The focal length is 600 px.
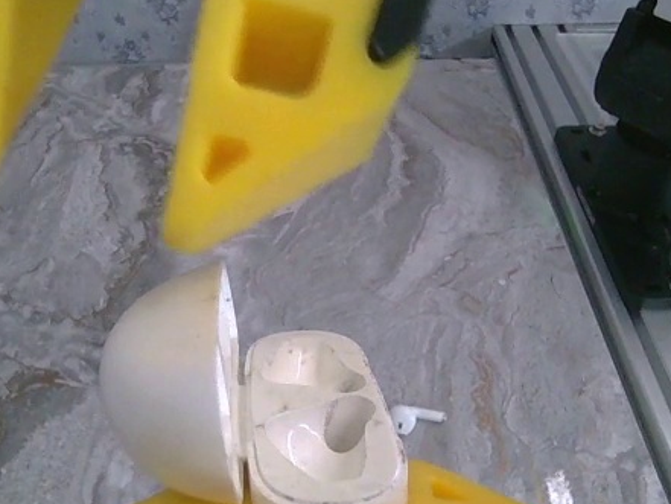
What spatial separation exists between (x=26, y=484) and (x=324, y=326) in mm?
192

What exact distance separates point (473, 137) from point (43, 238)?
365 mm

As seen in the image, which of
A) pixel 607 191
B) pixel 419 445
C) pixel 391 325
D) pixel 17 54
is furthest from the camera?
pixel 607 191

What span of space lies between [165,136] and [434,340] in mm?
313

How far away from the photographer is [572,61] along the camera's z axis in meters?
0.628

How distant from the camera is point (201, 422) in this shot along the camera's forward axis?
64 millimetres

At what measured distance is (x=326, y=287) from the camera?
409mm

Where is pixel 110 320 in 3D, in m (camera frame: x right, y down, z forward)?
(-0.149, 0.045, 0.388)

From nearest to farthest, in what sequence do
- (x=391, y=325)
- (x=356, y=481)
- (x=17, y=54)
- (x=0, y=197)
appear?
(x=356, y=481) → (x=17, y=54) → (x=391, y=325) → (x=0, y=197)

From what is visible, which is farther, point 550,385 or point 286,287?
point 286,287

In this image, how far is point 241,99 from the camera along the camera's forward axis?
7.2 centimetres

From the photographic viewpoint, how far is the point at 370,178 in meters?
0.493

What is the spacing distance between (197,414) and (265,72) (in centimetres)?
4.5

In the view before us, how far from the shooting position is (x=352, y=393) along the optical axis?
8.2 centimetres

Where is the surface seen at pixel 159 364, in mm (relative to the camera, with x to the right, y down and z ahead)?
(-21, 13, 68)

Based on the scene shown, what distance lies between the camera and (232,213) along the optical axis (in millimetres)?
79

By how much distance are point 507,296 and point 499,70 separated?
31.1 cm

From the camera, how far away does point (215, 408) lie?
6.4cm

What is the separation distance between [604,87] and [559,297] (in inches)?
5.47

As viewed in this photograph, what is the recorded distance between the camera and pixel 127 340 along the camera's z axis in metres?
0.072

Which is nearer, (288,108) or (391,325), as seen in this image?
(288,108)

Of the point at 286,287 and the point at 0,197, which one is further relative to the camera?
the point at 0,197

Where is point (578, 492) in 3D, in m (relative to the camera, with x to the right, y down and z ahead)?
(0.127, 0.125, 0.307)
